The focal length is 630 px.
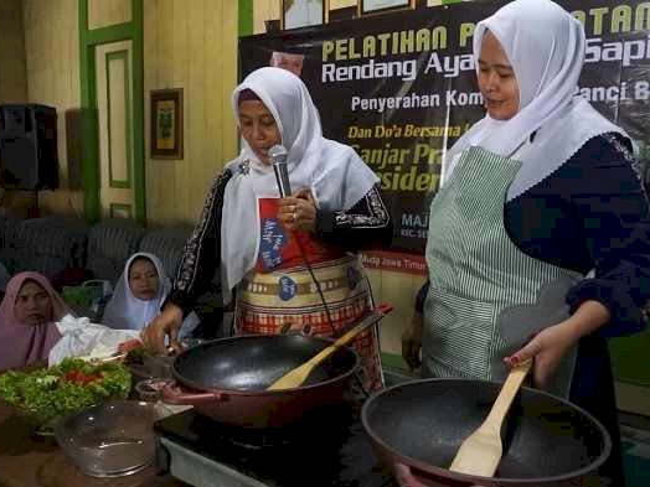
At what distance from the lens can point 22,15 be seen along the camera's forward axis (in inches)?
188

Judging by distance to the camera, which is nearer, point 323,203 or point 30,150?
point 323,203

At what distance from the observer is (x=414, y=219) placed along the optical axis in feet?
8.01

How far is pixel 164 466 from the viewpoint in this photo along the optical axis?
0.82m

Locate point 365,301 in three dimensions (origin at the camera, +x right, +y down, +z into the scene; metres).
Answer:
(0.10, 0.14, 1.49)

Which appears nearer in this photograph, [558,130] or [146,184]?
[558,130]

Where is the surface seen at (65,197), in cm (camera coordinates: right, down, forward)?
(-182, -32, 453)

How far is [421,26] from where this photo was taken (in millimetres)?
2322

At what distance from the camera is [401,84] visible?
2.41 meters

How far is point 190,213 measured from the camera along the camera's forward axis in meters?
3.60

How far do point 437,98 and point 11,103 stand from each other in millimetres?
3611

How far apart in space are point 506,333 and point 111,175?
3573 millimetres

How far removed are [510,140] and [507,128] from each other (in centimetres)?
2

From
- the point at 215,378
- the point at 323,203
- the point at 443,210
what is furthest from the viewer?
the point at 323,203

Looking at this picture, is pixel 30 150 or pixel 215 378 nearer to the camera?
pixel 215 378

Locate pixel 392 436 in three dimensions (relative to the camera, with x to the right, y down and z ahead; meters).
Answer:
(0.08, 0.22, 0.71)

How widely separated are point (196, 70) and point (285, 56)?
839mm

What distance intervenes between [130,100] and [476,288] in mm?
3269

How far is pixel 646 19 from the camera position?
5.78 feet

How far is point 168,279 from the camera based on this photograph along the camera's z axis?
283 cm

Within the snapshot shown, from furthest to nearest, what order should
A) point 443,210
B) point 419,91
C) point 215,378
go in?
point 419,91 → point 443,210 → point 215,378

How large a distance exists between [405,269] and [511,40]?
1.62 metres

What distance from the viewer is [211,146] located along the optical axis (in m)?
3.41
